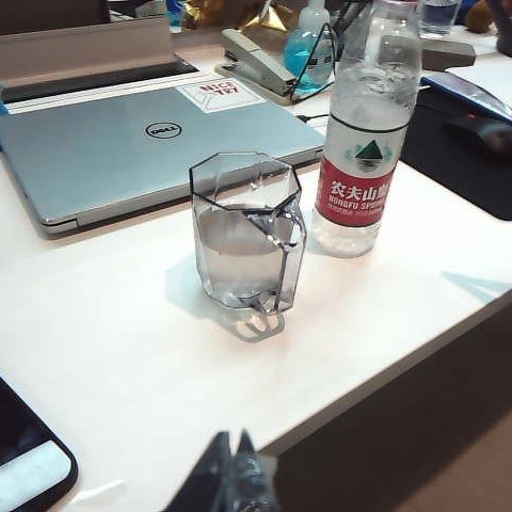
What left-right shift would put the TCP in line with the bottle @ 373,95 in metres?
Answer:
Right by 0.07 metres.
